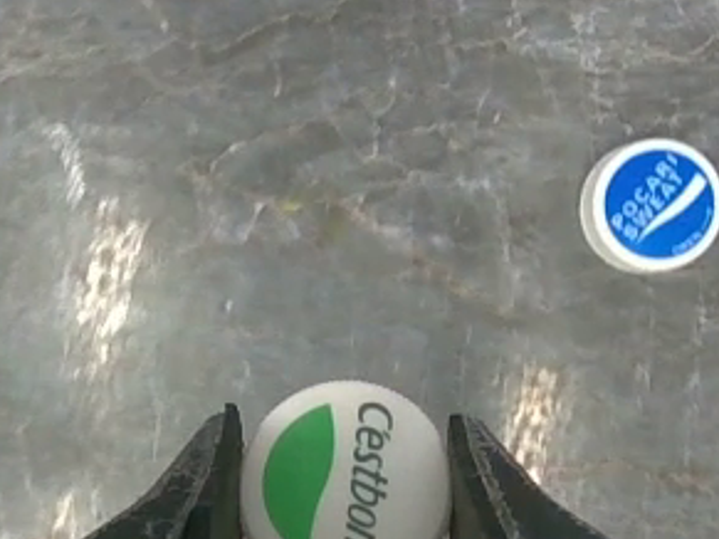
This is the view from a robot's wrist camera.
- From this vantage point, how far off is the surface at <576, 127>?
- 23.0 cm.
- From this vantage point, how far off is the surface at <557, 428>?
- 23.1 cm.
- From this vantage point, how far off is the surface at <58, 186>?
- 23.8 cm.
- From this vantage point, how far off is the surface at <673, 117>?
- 22.9 cm.
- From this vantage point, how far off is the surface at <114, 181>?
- 23.7 cm.
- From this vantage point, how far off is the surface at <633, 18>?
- 22.9 cm.
